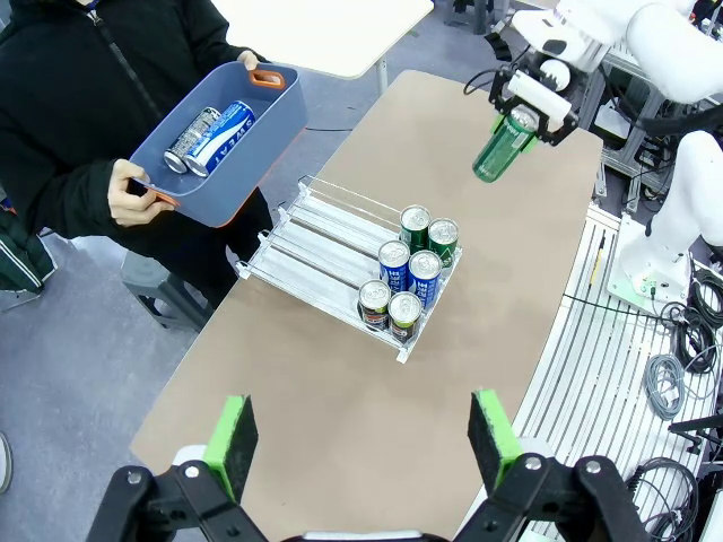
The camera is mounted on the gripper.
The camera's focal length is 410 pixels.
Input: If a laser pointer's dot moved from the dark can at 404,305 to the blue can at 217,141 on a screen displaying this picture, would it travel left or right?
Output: left
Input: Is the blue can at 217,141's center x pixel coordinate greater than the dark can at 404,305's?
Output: no
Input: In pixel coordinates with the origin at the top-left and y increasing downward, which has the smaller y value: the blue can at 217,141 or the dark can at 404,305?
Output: the blue can
